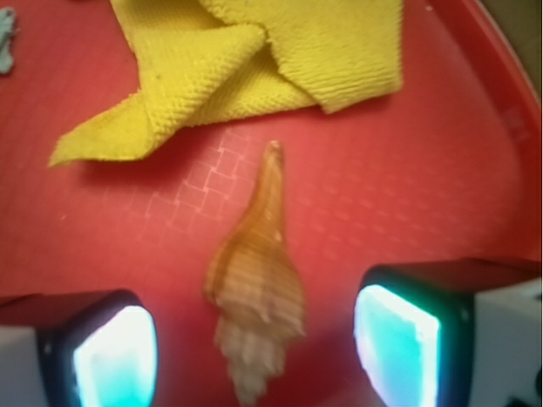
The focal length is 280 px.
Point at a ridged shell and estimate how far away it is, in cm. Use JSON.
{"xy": [254, 293], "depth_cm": 7.8}
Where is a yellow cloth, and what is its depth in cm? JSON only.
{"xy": [246, 58], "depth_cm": 9.3}
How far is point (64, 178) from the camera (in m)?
0.100
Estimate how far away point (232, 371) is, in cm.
7.9
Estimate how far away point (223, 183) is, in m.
0.107
